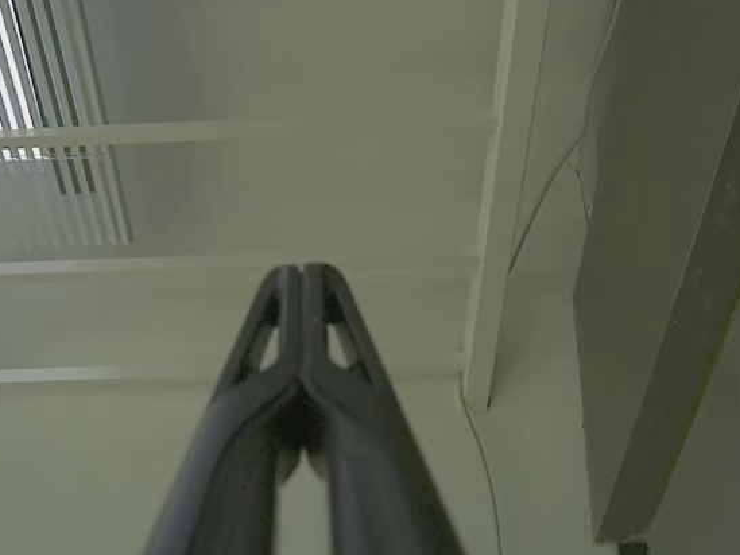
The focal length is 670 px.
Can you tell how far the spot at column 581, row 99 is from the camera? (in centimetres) Its depth is about 100.0 centimetres.
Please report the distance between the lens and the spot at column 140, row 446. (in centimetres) About 100.3 centimetres from the camera.
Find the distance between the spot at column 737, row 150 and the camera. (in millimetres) Roughly 687 millimetres from the viewpoint.
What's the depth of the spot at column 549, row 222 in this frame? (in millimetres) The spot at column 549, row 222 sits about 1122 millimetres away.
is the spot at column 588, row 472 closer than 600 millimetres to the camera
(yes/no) No.
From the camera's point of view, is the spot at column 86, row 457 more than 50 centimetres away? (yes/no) Yes.
